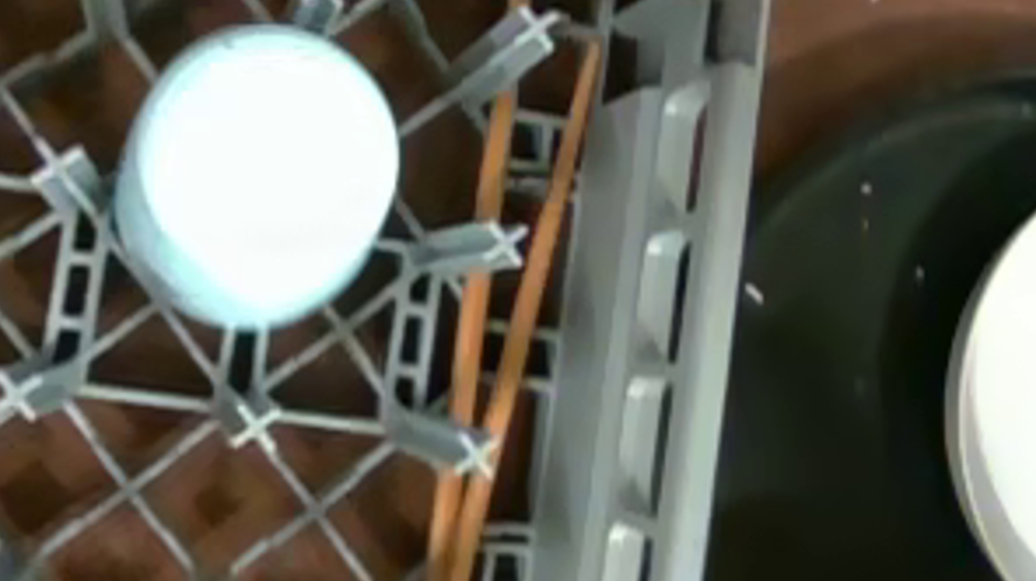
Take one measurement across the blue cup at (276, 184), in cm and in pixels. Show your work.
Actual size ≈ 5.8 cm
Edges: (135, 128), (382, 227)
Size in the image = √((382 - 135)² + (227 - 128)²) = 266 px
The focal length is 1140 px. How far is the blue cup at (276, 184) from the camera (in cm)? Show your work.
Depth = focal length × actual size / size in the image = 1140 × 5.8 / 266 = 24.9 cm
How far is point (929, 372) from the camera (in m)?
0.409
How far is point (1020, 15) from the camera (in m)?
0.433
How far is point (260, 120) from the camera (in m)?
0.247
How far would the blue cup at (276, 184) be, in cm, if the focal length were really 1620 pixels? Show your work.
Depth = focal length × actual size / size in the image = 1620 × 5.8 / 266 = 35.3 cm
